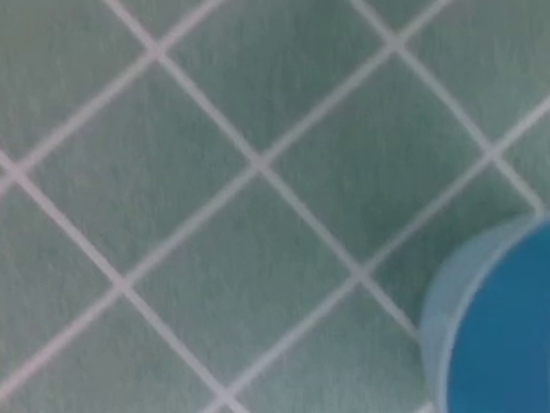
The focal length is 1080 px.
What's the spatial distance between the spot at [203, 137] and the spot at [307, 287], in m?
Roughly 0.049 metres.
Find the distance between the spot at [180, 244] and the spot at [485, 162]. [m]
Roughly 0.084 metres.
I need to know if the spot at [485, 162] is closer than 0.4 metres to the camera. Write 1 for yes and 0 for no.
1
Depth of the spot at [203, 137] from the viewer, in m?
Roughly 0.291 metres.
